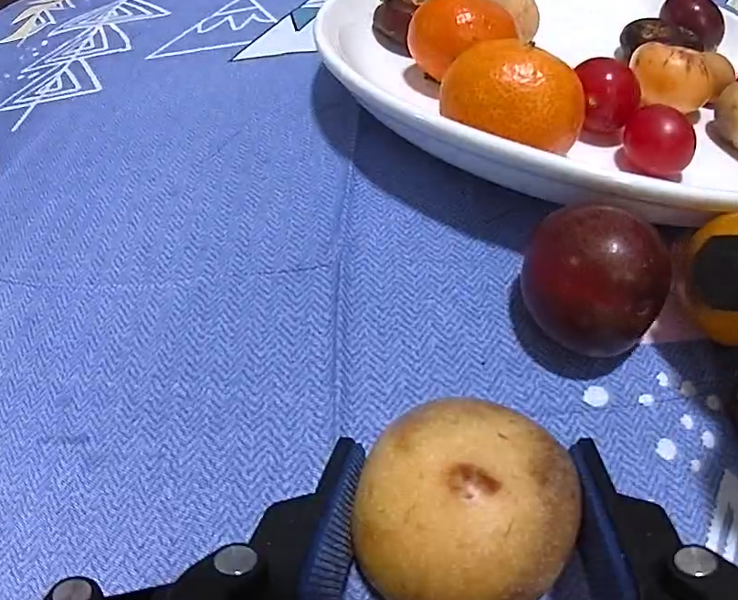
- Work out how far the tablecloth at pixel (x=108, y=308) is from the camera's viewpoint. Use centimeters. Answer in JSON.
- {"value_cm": 16.6}
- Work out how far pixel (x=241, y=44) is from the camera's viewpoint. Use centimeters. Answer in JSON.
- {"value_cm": 28.8}
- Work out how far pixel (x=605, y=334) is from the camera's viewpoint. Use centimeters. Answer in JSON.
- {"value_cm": 12.7}
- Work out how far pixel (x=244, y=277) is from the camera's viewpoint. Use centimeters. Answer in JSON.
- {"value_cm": 17.0}
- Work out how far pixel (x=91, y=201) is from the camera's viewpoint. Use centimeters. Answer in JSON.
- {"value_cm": 20.3}
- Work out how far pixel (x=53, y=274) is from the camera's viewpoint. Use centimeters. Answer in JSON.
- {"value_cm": 17.7}
